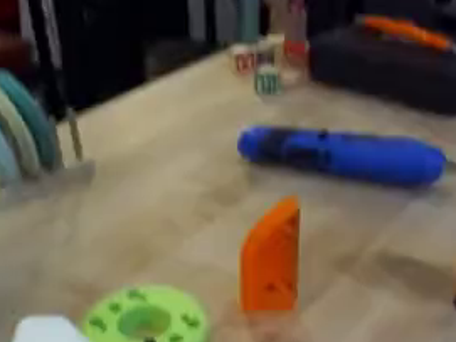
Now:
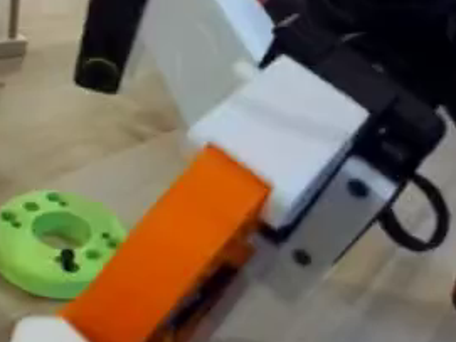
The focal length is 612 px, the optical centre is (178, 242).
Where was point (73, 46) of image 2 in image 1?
[136, 150]
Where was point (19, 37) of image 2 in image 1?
[86, 159]
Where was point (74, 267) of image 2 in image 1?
out of view
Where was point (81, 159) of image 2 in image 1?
[156, 250]
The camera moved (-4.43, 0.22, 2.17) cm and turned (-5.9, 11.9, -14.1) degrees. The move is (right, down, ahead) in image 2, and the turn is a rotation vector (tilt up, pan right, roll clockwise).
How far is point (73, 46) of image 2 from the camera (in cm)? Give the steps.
Match in image 1: (136, 150)
Lens distortion: small
With the camera's turn undone = (136, 150) rotated by (5.9, -11.9, 14.1) degrees = (37, 56)
Disparity in x = 37 − 73 = -36 px
Pixels from centre = 37 − 178 = -141 px
Depth = (focal length × move right − pixels from centre × move ahead) ÷ disparity = (612 × (-4.43) − (-141) × 2.17) ÷ (-36) = (-2711.16 − (-305.97)) ÷ (-36) = -2405.19 ÷ (-36) = 66.8 cm
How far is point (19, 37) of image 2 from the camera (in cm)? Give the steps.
Match in image 1: (86, 159)
Lens distortion: small
With the camera's turn undone = (86, 159) rotated by (5.9, -11.9, 14.1) degrees = (-19, 50)
Disparity in x = -19 − 19 = -38 px
Pixels from centre = -19 − 178 = -197 px
Depth = (focal length × move right − pixels from centre × move ahead) ÷ disparity = (612 × (-4.43) − (-197) × 2.17) ÷ (-38) = (-2711.16 − (-427.49)) ÷ (-38) = -2283.67 ÷ (-38) = 60.1 cm
